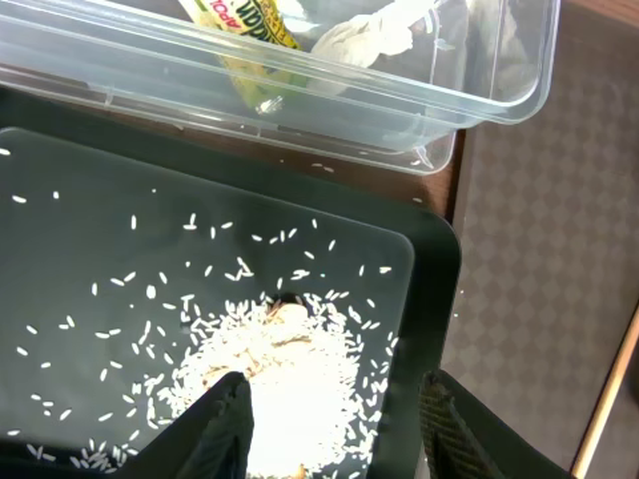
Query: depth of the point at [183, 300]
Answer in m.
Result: 0.243 metres
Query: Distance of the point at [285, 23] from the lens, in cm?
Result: 25.8 centimetres
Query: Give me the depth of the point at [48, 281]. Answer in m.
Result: 0.231 metres
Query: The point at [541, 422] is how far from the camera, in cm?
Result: 28.4 centimetres
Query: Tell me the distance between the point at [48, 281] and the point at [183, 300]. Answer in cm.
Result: 6.9 centimetres
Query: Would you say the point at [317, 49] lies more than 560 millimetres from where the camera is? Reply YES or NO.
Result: NO
